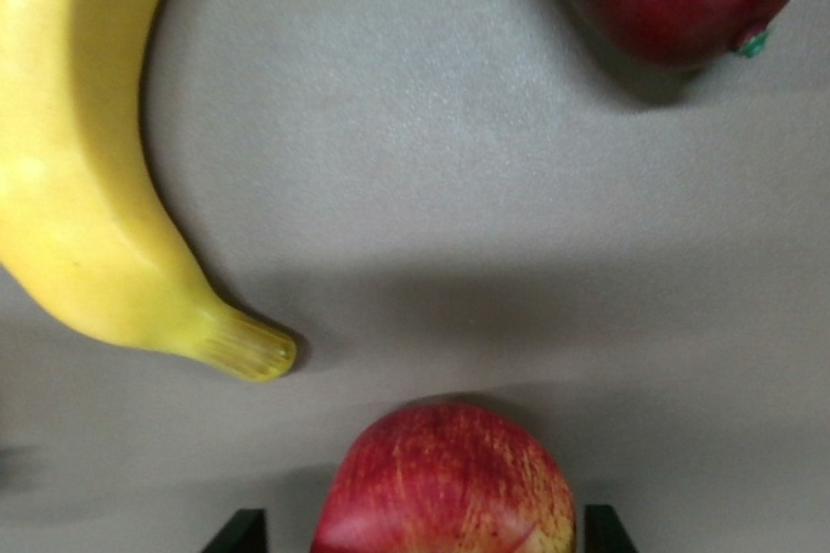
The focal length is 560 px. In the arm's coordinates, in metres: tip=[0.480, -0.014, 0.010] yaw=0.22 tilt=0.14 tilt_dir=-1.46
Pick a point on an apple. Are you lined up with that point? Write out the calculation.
Apple: at (442, 527)
Spot straight below the gripper: (428, 521)
Offset right in the picture ≈ 0.007 m
Offset up in the picture ≈ 0.025 m
Picture right, in the arm's axes = (cos(yaw), sin(yaw)) = (cos(0.22), sin(0.22)) = (0.976, 0.218)
Picture up, in the arm's axes = (-sin(yaw), cos(yaw)) = (-0.218, 0.976)
Move = offset right · picture right + offset up · picture up = 0.007 · (0.976, 0.218) + 0.025 · (-0.218, 0.976) = (0.001, 0.026) m
Goal = tip + move = (0.480, -0.014) + (0.001, 0.026) = (0.481, 0.012) m
Distance to move = √(0.001² + 0.026²) = 0.026 m
Lined up (within 0.02 m)? 0.026 ≥ 0.02, so no
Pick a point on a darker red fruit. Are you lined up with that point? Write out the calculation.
Darker red fruit: at (674, 6)
Spot straight below the gripper: (428, 521)
Offset right in the picture ≈ 0.057 m
Offset up in the picture ≈ 0.132 m
Picture right, in the arm's axes = (cos(yaw), sin(yaw)) = (cos(0.22), sin(0.22)) = (0.976, 0.218)
Picture up, in the arm's axes = (-sin(yaw), cos(yaw)) = (-0.218, 0.976)
Move = offset right · picture right + offset up · picture up = 0.057 · (0.976, 0.218) + 0.132 · (-0.218, 0.976) = (0.027, 0.141) m
Goal = tip + move = (0.480, -0.014) + (0.027, 0.141) = (0.507, 0.127) m
Distance to move = √(0.027² + 0.141²) = 0.144 m
Lined up (within 0.02 m)? 0.144 ≥ 0.02, so no
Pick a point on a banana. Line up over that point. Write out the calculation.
Banana: at (99, 207)
Spot straight below the gripper: (428, 521)
Offset right in the picture ≈ -0.075 m
Offset up in the picture ≈ 0.094 m
Picture right, in the arm's axes = (cos(yaw), sin(yaw)) = (cos(0.22), sin(0.22)) = (0.976, 0.218)
Picture up, in the arm's axes = (-sin(yaw), cos(yaw)) = (-0.218, 0.976)
Move = offset right · picture right + offset up · picture up = -0.075 · (0.976, 0.218) + 0.094 · (-0.218, 0.976) = (-0.094, 0.075) m
Goal = tip + move = (0.480, -0.014) + (-0.094, 0.075) = (0.386, 0.061) m
Distance to move = √((-0.094)² + 0.075²) = 0.120 m
Lined up before moving (within 0.02 m)? 0.120 ≥ 0.02, so no
